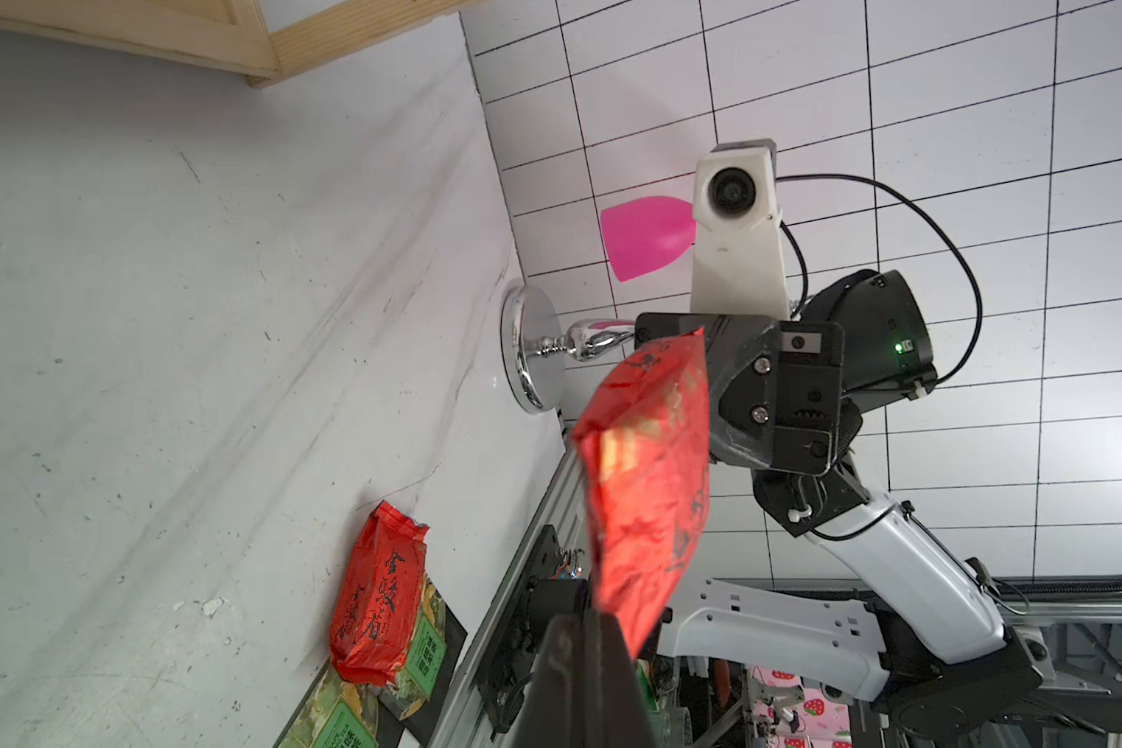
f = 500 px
1. Determine the physical width of the red sachet at (379, 602). [centimeters]
5.3
2. What's the range from the camera to the red sachet at (379, 602)? [centimeters]
30.3
